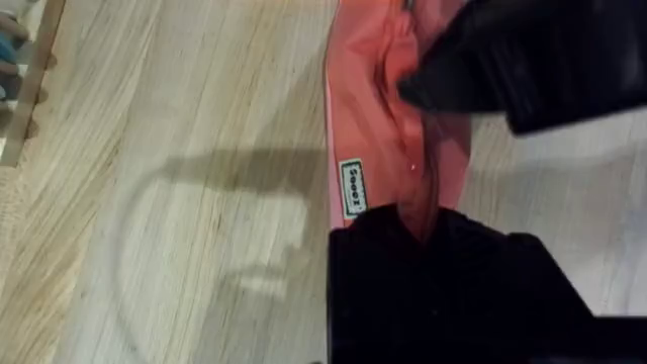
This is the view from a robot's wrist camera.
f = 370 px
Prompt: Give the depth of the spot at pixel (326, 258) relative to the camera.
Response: 26.1 centimetres

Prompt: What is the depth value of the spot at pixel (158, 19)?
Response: 26.3 centimetres

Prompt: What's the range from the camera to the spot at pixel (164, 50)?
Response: 26.2 centimetres

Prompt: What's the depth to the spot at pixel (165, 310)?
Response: 25.4 centimetres

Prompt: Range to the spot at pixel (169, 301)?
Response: 25.5 centimetres

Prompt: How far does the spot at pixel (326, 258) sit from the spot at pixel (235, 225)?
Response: 6.8 centimetres

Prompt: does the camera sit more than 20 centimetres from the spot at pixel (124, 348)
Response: yes

